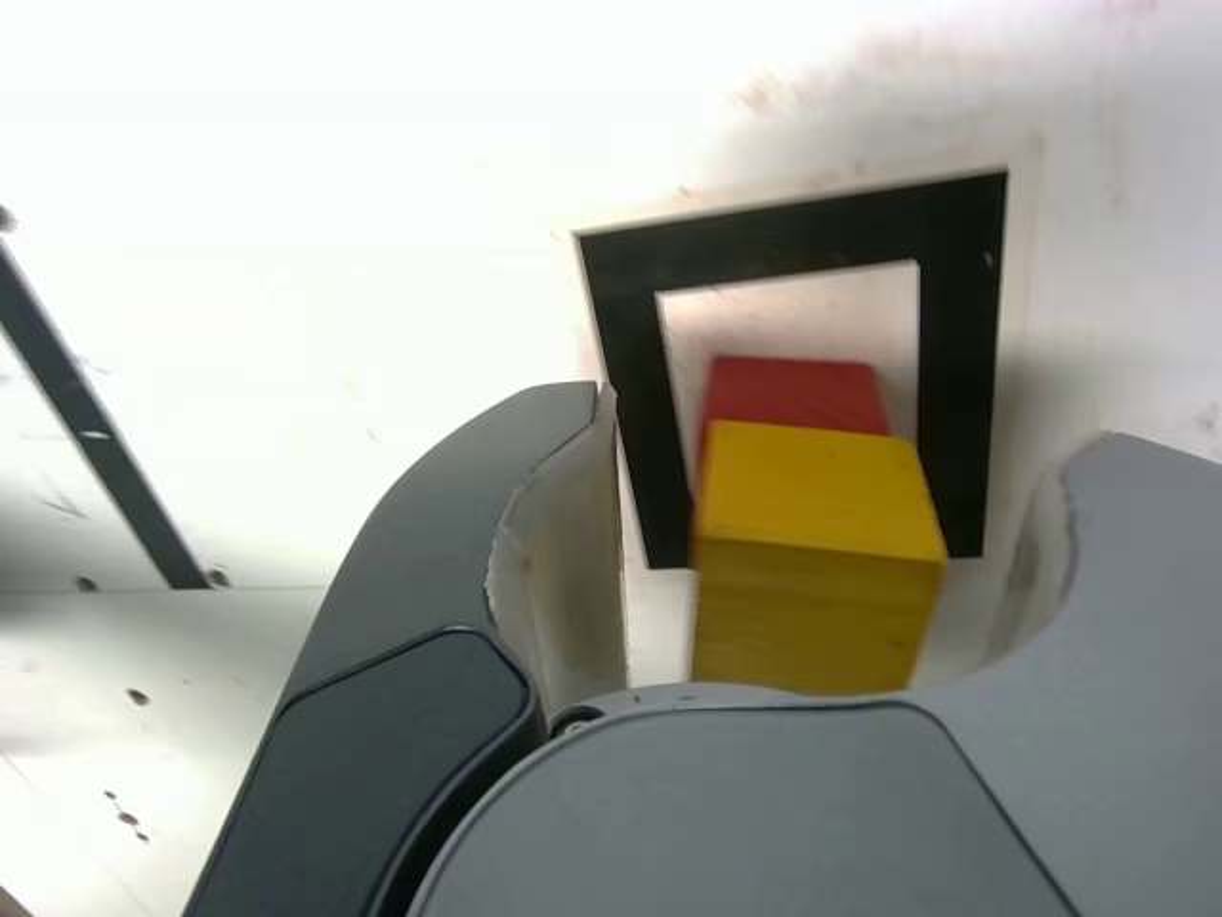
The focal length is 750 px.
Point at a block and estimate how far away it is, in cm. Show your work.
Location: (787, 392)
Edge pixels: (701, 412), (876, 382)
Apparent size = √((876 − 701)² + (412 − 382)²) = 178 px
Physical size ≈ 4.4 cm
Depth = focal length × physical size ÷ apparent size = 750 × 4.4 ÷ 178 = 18.5 cm
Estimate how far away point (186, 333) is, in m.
0.220
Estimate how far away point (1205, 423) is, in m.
0.179
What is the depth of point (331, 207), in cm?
19.1
